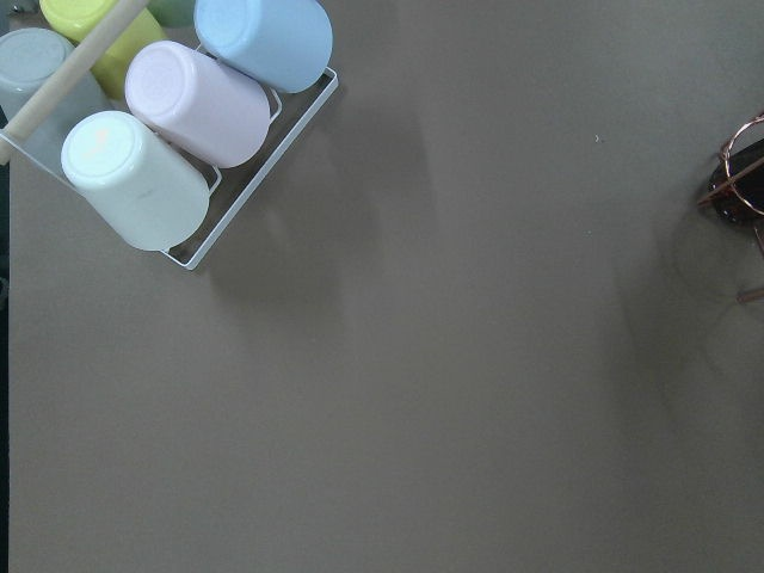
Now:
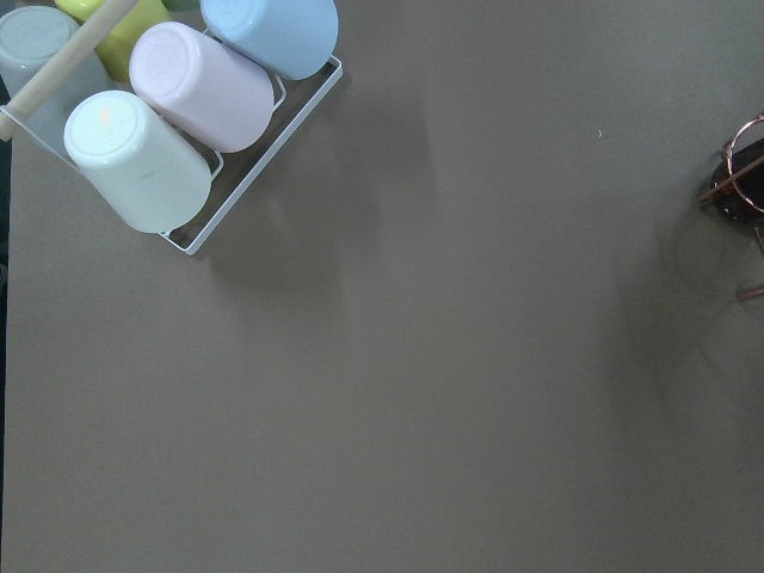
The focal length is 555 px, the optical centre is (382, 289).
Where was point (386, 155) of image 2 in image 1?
[383, 165]
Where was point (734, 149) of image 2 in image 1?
[732, 151]
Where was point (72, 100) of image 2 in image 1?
[69, 121]
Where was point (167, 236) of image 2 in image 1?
[167, 253]
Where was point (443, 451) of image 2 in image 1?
[448, 461]
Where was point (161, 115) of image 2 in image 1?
[157, 133]
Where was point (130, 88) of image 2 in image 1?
[126, 108]
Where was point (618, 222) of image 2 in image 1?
[618, 227]
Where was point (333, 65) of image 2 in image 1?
[329, 76]
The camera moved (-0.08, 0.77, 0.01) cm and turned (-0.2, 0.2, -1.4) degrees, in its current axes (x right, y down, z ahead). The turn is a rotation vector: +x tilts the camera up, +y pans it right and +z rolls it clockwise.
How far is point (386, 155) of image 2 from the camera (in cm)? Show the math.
In image 1: (383, 165)
Lens distortion: small
With the camera's turn undone = (383, 165) rotated by (0.2, -0.2, 1.4) degrees = (384, 163)
Shift in y = 163 - 155 = 8 px, too small to triangulate
Estimated depth ≈ 50.8 cm
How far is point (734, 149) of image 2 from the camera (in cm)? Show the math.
In image 1: (732, 151)
Lens distortion: small
With the camera's turn undone = (732, 151) rotated by (0.2, -0.2, 1.4) degrees = (733, 158)
Shift in y = 158 - 149 = 9 px, too small to triangulate
Estimated depth ≈ 49.9 cm
